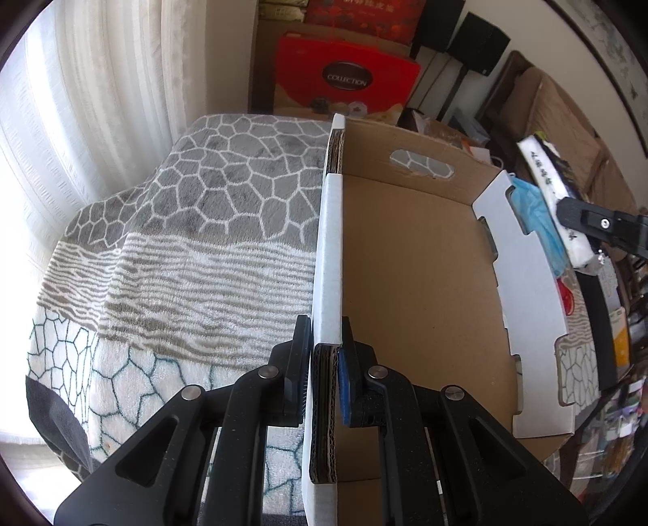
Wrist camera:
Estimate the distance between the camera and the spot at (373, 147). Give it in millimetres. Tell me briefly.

About 195 mm from the camera.

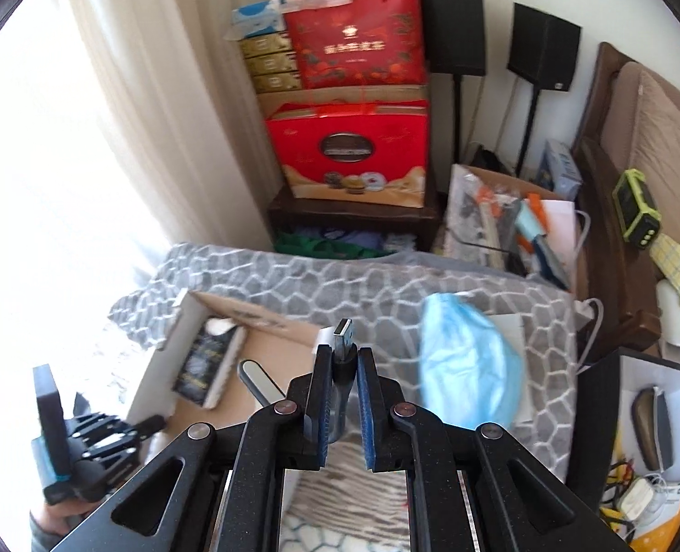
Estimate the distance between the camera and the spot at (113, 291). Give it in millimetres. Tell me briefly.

About 461 mm from the camera.

